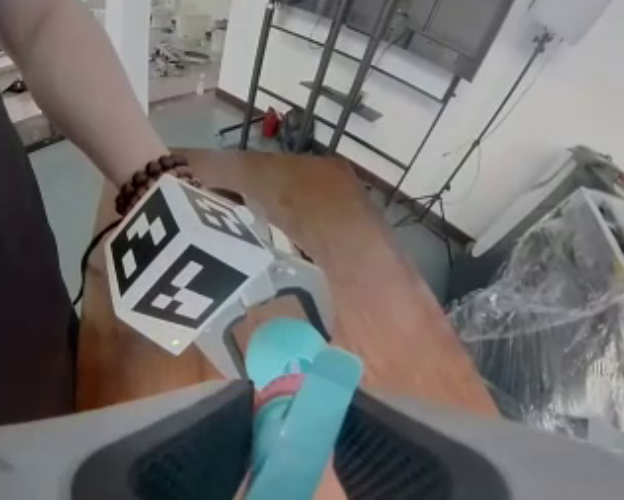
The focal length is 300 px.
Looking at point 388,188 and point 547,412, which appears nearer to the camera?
point 547,412

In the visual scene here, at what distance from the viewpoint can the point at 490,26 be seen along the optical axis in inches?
38.94

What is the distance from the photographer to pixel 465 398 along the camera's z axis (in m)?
0.43

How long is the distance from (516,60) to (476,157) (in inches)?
20.68

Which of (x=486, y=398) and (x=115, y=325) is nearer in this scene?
(x=115, y=325)

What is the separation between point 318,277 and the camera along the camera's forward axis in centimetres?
24.9

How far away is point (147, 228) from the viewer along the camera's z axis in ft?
0.50

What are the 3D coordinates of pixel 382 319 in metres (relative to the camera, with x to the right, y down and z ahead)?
(0.116, 0.115, 0.485)

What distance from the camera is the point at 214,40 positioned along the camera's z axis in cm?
325.0

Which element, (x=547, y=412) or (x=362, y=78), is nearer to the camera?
(x=547, y=412)

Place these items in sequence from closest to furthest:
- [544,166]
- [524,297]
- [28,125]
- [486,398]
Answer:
[486,398], [524,297], [544,166], [28,125]

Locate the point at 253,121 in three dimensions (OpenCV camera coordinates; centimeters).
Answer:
(-42.1, -93.5, 202.9)

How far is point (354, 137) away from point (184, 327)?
5.549ft

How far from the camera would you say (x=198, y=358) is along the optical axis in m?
0.36

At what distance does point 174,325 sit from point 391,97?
163.6 cm

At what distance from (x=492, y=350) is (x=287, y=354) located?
60.4cm

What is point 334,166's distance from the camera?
75.2 centimetres

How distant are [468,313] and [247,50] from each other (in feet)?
7.03

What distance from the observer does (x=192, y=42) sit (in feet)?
10.59

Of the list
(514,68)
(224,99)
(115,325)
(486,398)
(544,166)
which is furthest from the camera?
(224,99)

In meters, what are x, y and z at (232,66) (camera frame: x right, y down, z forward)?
(-0.606, -1.408, 2.001)

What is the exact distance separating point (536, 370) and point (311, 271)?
0.56 m

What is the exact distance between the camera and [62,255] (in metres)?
1.10
